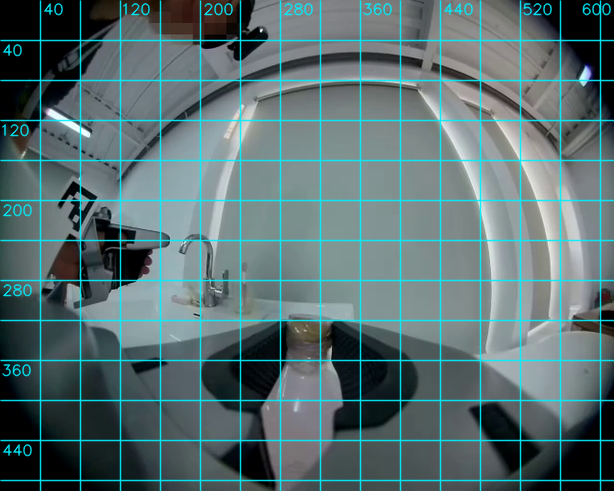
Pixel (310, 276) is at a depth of 62.4 cm.
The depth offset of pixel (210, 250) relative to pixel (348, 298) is -8.9 cm.
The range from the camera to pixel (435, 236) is 53.1 cm.
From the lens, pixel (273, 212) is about 72.9 cm away.
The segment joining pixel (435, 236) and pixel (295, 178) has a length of 74.6 cm.
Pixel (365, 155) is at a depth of 67.9 cm.
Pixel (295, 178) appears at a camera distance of 74.0 cm.
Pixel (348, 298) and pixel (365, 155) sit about 72.9 cm from each other.
